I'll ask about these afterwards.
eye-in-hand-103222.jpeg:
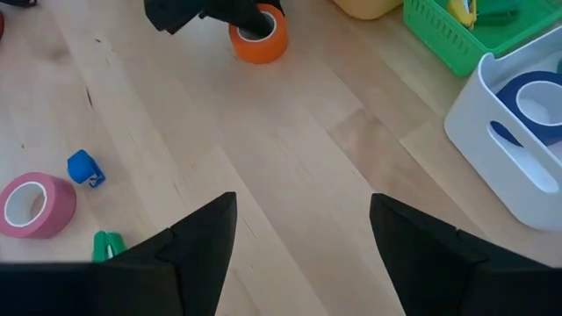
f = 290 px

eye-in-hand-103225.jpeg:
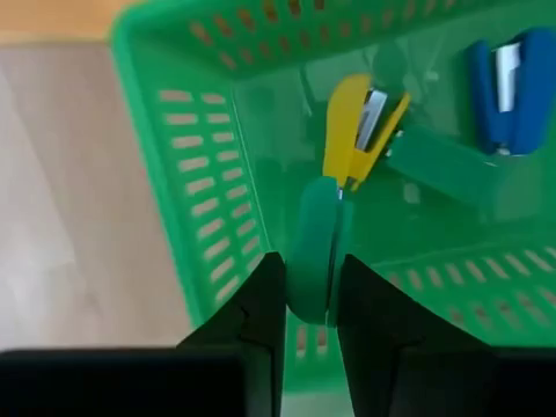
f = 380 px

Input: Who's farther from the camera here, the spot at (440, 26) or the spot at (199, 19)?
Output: the spot at (440, 26)
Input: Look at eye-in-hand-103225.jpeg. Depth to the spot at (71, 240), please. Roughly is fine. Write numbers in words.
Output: seven inches
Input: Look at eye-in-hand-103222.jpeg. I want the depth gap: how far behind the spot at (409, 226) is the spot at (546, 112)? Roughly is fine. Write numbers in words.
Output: six inches
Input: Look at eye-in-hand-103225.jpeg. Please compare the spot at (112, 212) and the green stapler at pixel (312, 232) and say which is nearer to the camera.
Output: the green stapler at pixel (312, 232)
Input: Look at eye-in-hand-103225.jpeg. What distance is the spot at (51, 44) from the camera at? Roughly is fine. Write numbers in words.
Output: six inches
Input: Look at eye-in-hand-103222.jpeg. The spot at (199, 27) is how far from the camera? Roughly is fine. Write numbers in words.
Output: fourteen inches
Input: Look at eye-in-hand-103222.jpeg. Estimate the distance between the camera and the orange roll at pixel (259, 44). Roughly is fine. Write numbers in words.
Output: eleven inches
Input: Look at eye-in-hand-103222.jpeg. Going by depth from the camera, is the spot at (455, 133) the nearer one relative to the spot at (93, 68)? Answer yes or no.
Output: yes
